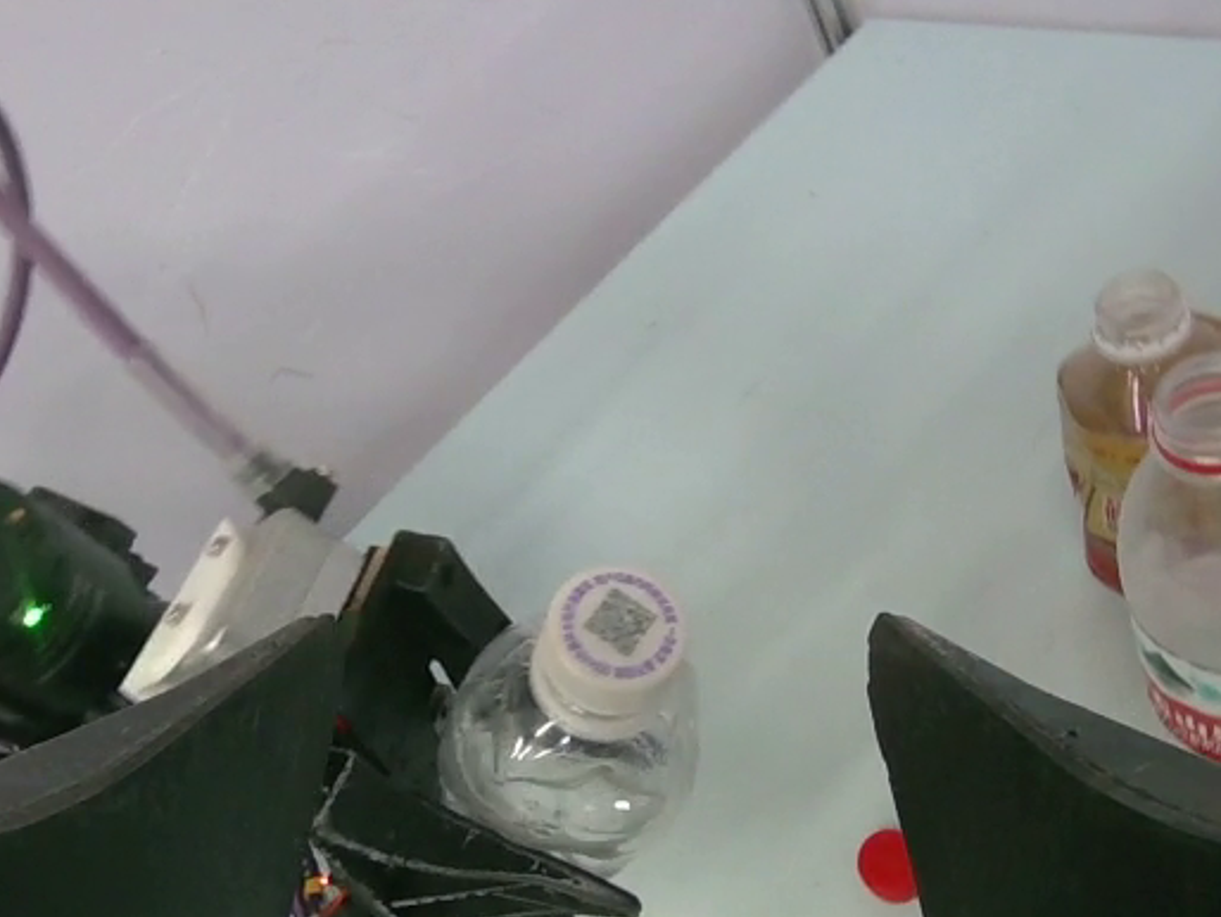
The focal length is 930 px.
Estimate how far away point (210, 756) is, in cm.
10.2
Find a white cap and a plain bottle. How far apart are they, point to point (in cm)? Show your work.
White cap: at (606, 654), depth ≈ 18.5 cm
Plain bottle: at (568, 740), depth ≈ 21.4 cm
Offset across the image ≈ 2.5 cm
Depth offset = 21.4 − 18.5 = 2.9 cm
Total distance = √(offset across the image² + depth offset²) = √(2.5² + 2.9²) = 3.8 cm
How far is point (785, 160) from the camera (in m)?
0.808
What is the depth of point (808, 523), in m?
0.571
